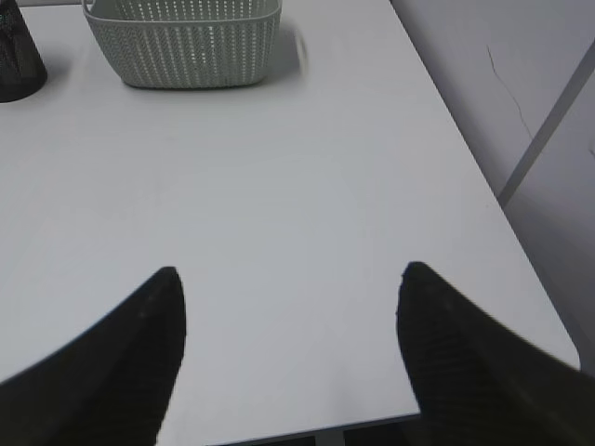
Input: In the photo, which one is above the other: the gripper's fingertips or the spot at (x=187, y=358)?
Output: the gripper's fingertips
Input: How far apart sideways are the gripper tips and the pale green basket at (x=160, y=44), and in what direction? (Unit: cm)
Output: left: 12.5cm
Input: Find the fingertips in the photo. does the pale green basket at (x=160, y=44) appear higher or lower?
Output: higher
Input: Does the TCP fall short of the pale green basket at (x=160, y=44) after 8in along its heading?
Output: yep
